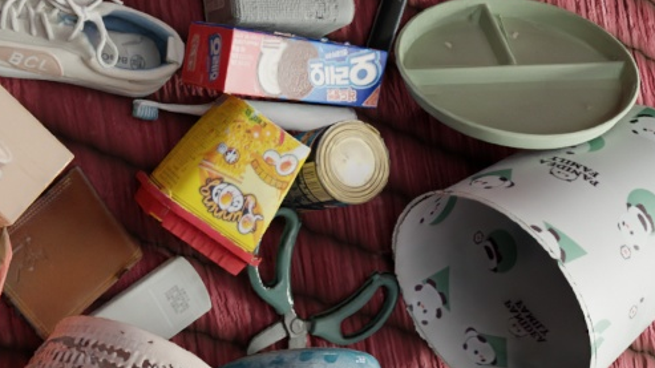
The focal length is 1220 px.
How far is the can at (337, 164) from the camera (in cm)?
110.0
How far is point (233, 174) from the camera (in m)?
0.987
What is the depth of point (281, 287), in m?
1.117
